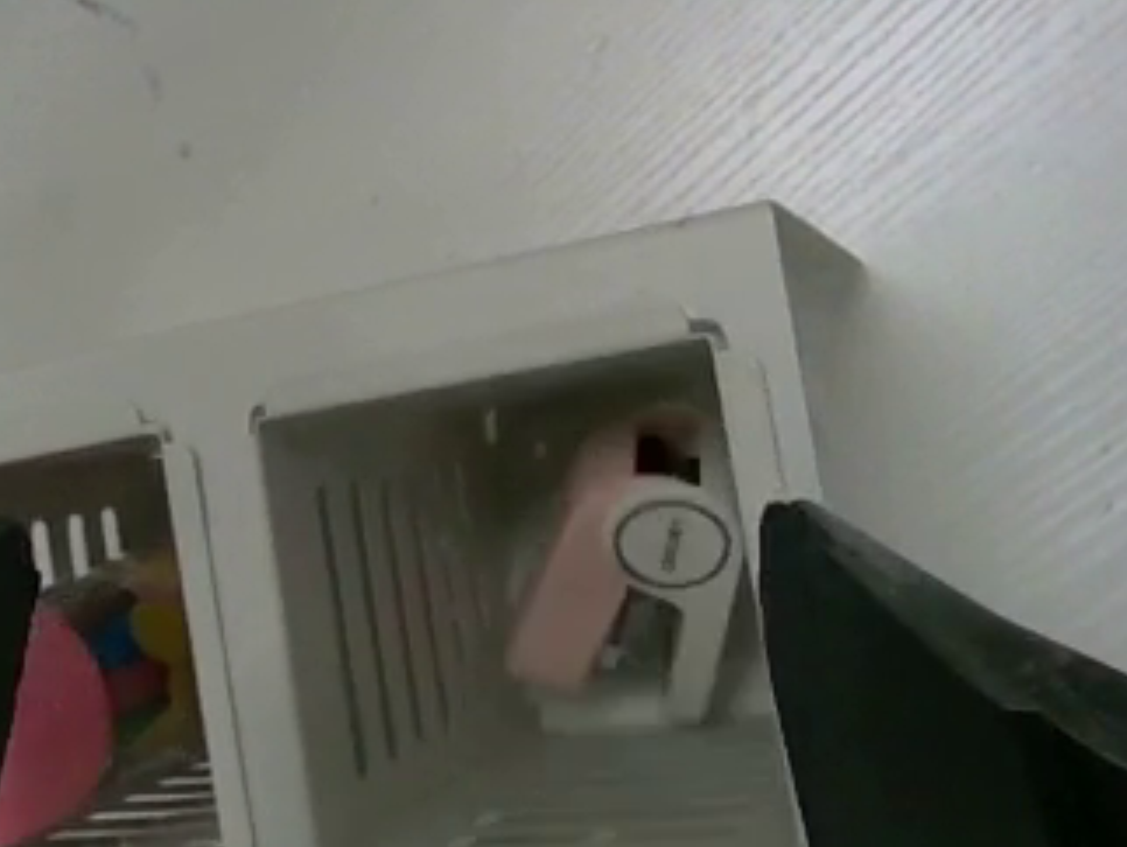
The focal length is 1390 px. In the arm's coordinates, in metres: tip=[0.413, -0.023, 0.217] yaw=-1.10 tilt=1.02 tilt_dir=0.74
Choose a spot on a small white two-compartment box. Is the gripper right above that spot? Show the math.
Small white two-compartment box: at (369, 817)
Spot straight below the gripper: (721, 505)
Offset right in the image ≈ -0.043 m
Offset up in the image ≈ -0.050 m
Image right, in the arm's axes = (cos(yaw), sin(yaw)) = (cos(-1.10), sin(-1.10)) = (0.454, -0.891)
Image up, in the arm's axes = (-sin(yaw), cos(yaw)) = (0.891, 0.454)
Move = offset right · image right + offset up · image up = -0.043 · (0.454, -0.891) + (-0.050) · (0.891, 0.454) = (-0.064, 0.016) m
Goal = tip + move = (0.413, -0.023) + (-0.064, 0.016) = (0.349, -0.007) m
Distance to move = √((-0.064)² + 0.016²) = 0.066 m
Lined up (within 0.02 m)? 0.066 ≥ 0.02, so no
